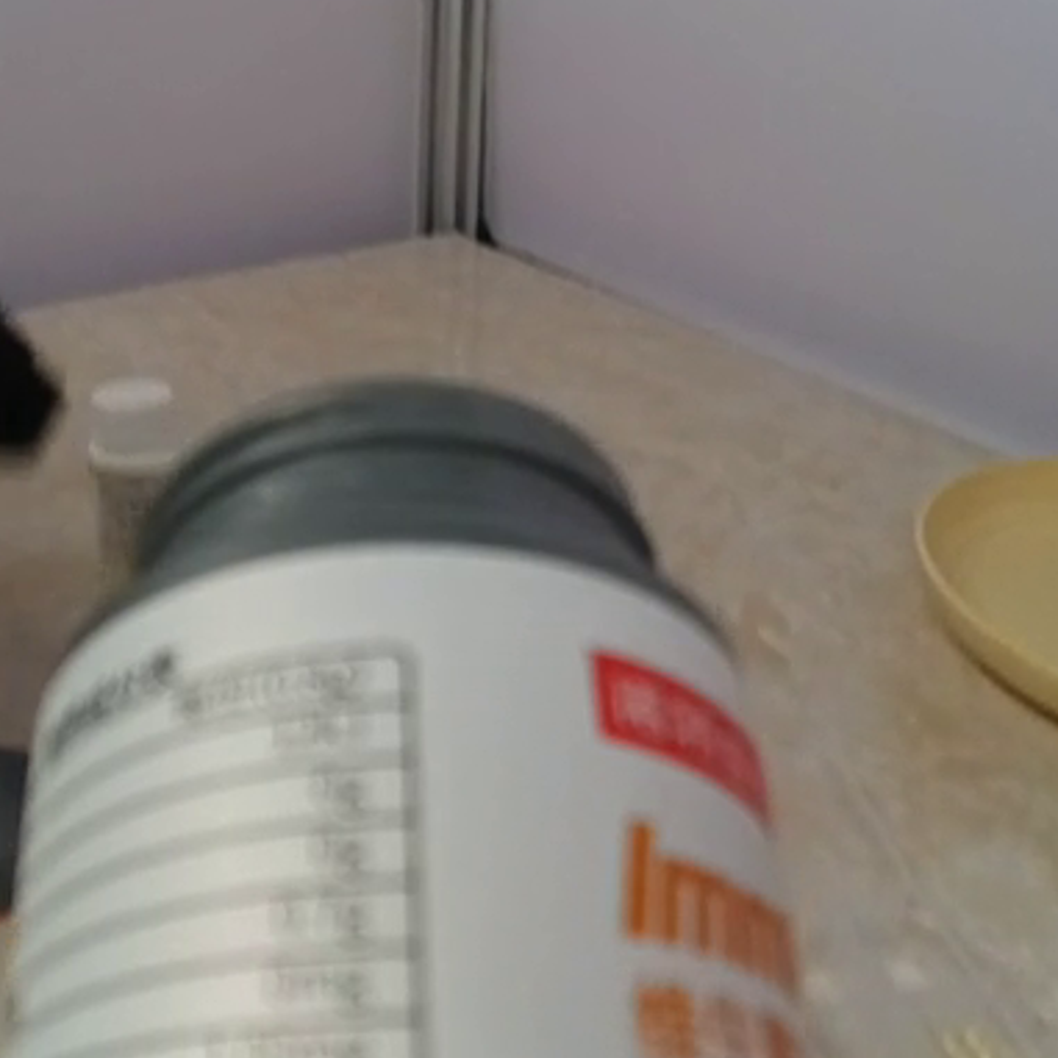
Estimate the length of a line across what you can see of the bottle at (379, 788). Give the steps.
Physical size: about 4.8 cm
Endpoints: (23, 788), (770, 788)
Size in pixels = 770 - 23 = 747 px
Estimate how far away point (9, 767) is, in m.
0.363
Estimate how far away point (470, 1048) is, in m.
0.063
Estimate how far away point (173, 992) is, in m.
0.068
